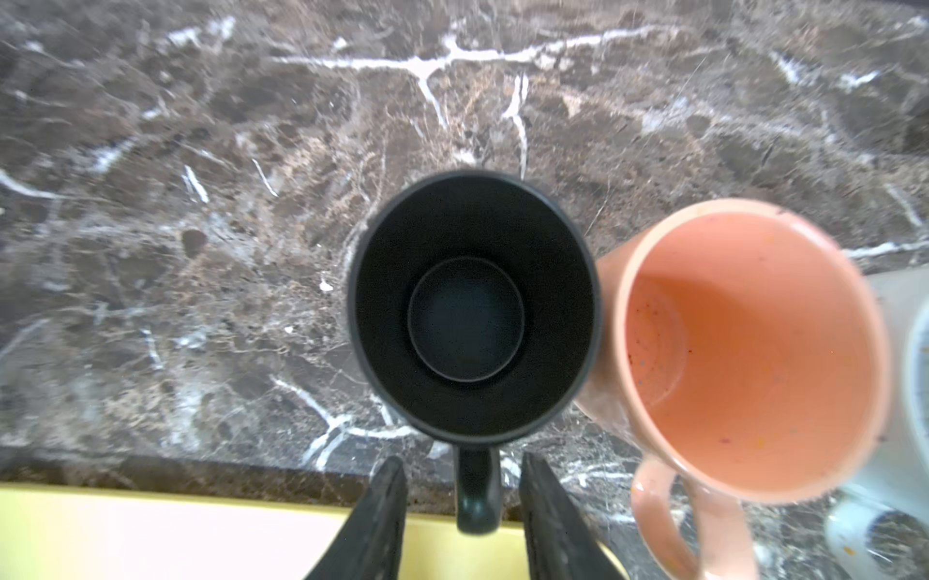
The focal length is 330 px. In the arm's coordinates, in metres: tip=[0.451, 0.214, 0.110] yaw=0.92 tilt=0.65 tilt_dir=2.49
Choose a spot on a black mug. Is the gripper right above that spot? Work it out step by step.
Black mug: pixel (474, 306)
Spot straight below the gripper: (460, 452)
Offset right in the image ≈ 0.008 m
Offset up in the image ≈ 0.057 m
Image right, in the arm's axes = (cos(yaw), sin(yaw)) = (cos(0.92), sin(0.92)) = (0.606, 0.796)
Image up, in the arm's axes = (-sin(yaw), cos(yaw)) = (-0.796, 0.606)
Move = offset right × image right + offset up × image up = 0.008 × (0.606, 0.796) + 0.057 × (-0.796, 0.606) = (-0.041, 0.041) m
Goal = tip + move = (0.451, 0.214) + (-0.041, 0.041) = (0.410, 0.255) m
Length of the move = √((-0.041)² + 0.041²) = 0.058 m
Lined up (within 0.02 m)? 0.058 ≥ 0.02, so no
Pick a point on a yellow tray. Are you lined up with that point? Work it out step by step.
Yellow tray: pixel (150, 532)
Spot straight below the gripper: (460, 452)
Offset right in the image ≈ -0.164 m
Offset up in the image ≈ -0.055 m
Image right, in the arm's axes = (cos(yaw), sin(yaw)) = (cos(0.92), sin(0.92)) = (0.606, 0.796)
Image up, in the arm's axes = (-sin(yaw), cos(yaw)) = (-0.796, 0.606)
Move = offset right × image right + offset up × image up = -0.164 × (0.606, 0.796) + (-0.055) × (-0.796, 0.606) = (-0.056, -0.164) m
Goal = tip + move = (0.451, 0.214) + (-0.056, -0.164) = (0.395, 0.050) m
Length of the move = √((-0.056)² + (-0.164)²) = 0.173 m
Lined up (within 0.02 m)? 0.173 ≥ 0.02, so no
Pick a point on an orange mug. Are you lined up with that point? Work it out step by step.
Orange mug: pixel (749, 351)
Spot straight below the gripper: (460, 452)
Offset right in the image ≈ 0.131 m
Offset up in the image ≈ 0.031 m
Image right, in the arm's axes = (cos(yaw), sin(yaw)) = (cos(0.92), sin(0.92)) = (0.606, 0.796)
Image up, in the arm's axes = (-sin(yaw), cos(yaw)) = (-0.796, 0.606)
Move = offset right × image right + offset up × image up = 0.131 × (0.606, 0.796) + 0.031 × (-0.796, 0.606) = (0.055, 0.123) m
Goal = tip + move = (0.451, 0.214) + (0.055, 0.123) = (0.506, 0.337) m
Length of the move = √(0.055² + 0.123²) = 0.135 m
Lined up (within 0.02 m)? 0.135 ≥ 0.02, so no
